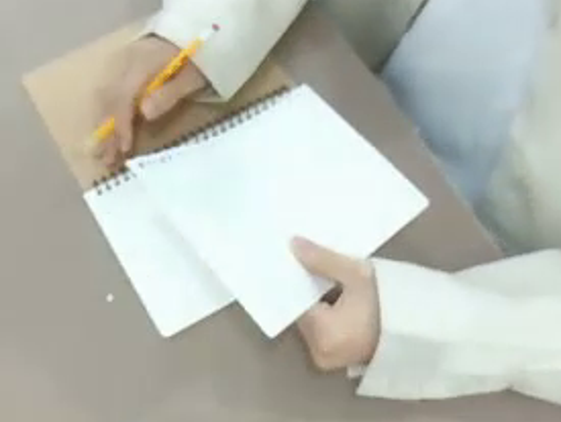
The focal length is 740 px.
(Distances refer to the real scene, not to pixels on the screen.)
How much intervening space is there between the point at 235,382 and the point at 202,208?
14.3cm

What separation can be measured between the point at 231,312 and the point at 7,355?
177 millimetres

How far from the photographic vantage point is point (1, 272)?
0.560 meters

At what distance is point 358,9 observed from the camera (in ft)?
2.269

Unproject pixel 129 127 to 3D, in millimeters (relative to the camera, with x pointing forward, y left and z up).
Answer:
(566, 116, 66)

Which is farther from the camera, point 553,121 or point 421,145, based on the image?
point 421,145

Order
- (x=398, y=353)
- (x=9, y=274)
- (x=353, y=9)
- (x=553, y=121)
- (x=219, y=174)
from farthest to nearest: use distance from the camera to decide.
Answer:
(x=353, y=9) > (x=219, y=174) > (x=9, y=274) > (x=553, y=121) > (x=398, y=353)

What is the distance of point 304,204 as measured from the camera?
600 millimetres

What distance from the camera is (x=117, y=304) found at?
0.557 meters

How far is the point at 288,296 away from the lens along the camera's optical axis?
1.851 feet

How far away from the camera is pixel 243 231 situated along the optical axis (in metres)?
0.587

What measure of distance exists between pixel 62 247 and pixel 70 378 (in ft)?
0.350

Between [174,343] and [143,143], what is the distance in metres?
0.171

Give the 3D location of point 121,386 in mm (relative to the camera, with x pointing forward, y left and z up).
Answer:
(531, 118, -130)

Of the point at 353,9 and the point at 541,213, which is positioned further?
the point at 353,9

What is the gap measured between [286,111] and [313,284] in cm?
15.8

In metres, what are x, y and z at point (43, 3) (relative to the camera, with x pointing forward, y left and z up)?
(0.673, 0.224, 0.205)

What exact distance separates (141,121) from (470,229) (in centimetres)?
28.0

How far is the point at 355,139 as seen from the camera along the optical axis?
0.628m

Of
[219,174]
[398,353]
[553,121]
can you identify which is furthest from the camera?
[219,174]

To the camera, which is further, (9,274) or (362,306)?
(9,274)

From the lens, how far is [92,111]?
2.051 feet

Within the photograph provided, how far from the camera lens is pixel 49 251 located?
0.571 metres
